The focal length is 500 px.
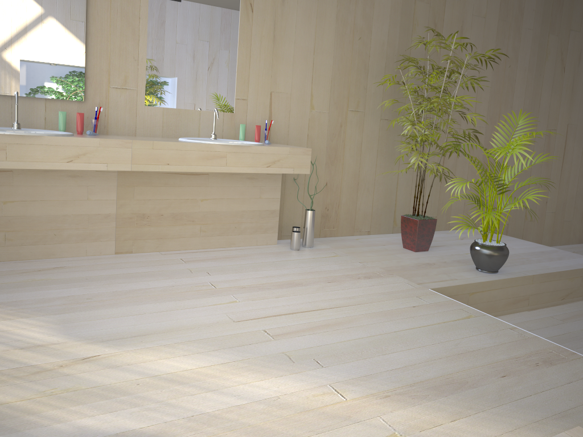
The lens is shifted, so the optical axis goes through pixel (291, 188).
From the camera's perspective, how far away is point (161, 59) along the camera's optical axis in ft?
11.2

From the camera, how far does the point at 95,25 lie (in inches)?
125

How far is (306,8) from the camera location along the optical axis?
389 cm

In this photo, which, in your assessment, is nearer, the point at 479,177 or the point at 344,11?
the point at 344,11

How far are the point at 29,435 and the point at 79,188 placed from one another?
1.94m

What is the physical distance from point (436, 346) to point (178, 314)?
1.19 metres

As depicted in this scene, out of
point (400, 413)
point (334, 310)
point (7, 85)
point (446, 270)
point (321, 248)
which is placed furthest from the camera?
point (321, 248)

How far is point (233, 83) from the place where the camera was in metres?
3.68

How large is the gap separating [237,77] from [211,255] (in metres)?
1.30

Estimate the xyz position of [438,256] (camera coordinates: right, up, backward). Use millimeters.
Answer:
(1135, -527, -3902)

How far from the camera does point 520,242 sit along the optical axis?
4664 millimetres

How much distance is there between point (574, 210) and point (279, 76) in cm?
426

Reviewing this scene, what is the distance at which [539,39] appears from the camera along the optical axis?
529cm

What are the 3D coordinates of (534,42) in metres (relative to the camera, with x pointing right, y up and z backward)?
(2.54, 1.52, -5.26)

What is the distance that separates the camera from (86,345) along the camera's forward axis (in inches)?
78.6

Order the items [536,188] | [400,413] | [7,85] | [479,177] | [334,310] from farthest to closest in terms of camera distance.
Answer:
1. [536,188]
2. [479,177]
3. [7,85]
4. [334,310]
5. [400,413]

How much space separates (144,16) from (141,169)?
1.10m

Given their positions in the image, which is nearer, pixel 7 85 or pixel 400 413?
pixel 400 413

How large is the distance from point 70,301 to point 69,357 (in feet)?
1.97

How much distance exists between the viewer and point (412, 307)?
2703 mm

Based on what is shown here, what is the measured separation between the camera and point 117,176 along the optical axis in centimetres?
324

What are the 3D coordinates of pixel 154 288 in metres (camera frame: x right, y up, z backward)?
(-0.74, -0.54, -2.72)

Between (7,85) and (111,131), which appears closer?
(7,85)
